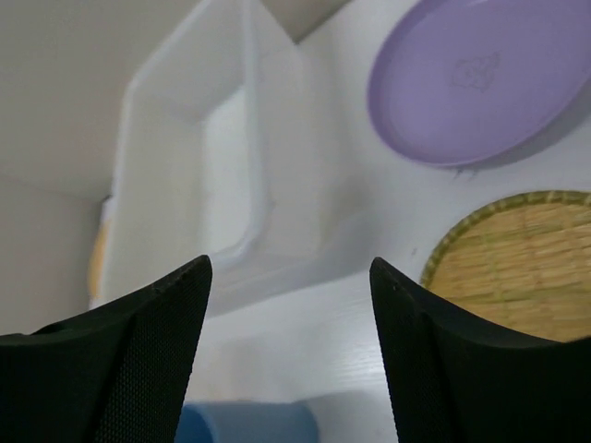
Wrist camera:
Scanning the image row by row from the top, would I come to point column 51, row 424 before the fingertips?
no
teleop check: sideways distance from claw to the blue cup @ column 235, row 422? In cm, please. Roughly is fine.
5 to the left
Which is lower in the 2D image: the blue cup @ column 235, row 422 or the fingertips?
the blue cup @ column 235, row 422
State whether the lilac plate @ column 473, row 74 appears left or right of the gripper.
right
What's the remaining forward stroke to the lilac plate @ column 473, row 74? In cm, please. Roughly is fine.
24
